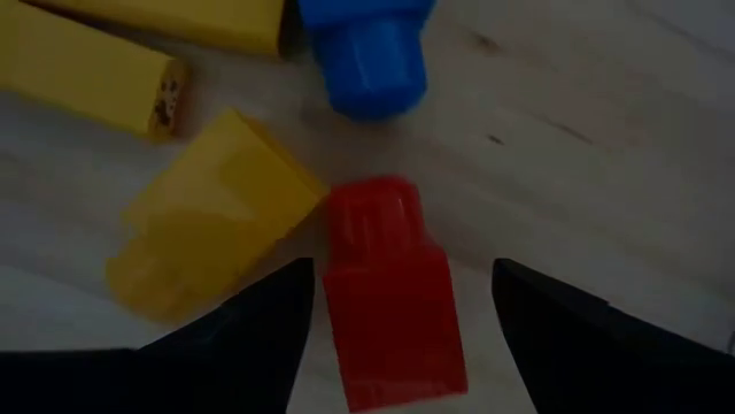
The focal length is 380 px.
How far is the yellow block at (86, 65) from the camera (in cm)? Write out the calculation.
Actual span ~ 2.3 cm
Endpoints: (71, 110), (98, 31)
Span in pixels = sqrt((98 - 71)**2 + (110 - 31)**2) = 83 px
Depth = focal length * actual span / span in pixels = 380 * 2.3 / 83 = 10.5 cm
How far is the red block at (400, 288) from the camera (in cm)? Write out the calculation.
Actual span ~ 2.9 cm
Endpoints: (328, 302), (450, 280)
Span in pixels = sqrt((450 - 328)**2 + (302 - 280)**2) = 124 px
Depth = focal length * actual span / span in pixels = 380 * 2.9 / 124 = 8.9 cm
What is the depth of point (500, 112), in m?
0.12
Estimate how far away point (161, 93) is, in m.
0.10
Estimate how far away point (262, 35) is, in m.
0.10
